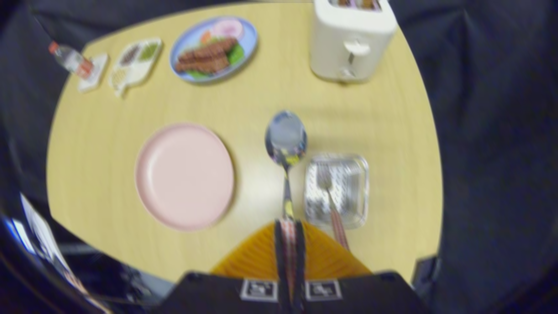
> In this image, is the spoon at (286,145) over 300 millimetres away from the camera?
no
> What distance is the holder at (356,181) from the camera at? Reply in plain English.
The depth is 317 millimetres.
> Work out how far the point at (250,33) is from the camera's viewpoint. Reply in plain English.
Roughly 389 millimetres from the viewpoint.
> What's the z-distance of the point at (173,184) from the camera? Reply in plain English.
About 355 millimetres from the camera.
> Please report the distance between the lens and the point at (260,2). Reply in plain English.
Maybe 431 millimetres.
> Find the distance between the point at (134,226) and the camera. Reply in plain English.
That's 348 millimetres.
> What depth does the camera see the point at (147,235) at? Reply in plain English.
Looks like 345 millimetres.
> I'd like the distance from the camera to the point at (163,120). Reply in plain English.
Approximately 388 millimetres.
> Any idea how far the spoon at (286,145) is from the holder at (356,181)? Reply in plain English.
approx 192 millimetres
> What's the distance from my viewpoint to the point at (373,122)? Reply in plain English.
That's 360 millimetres.
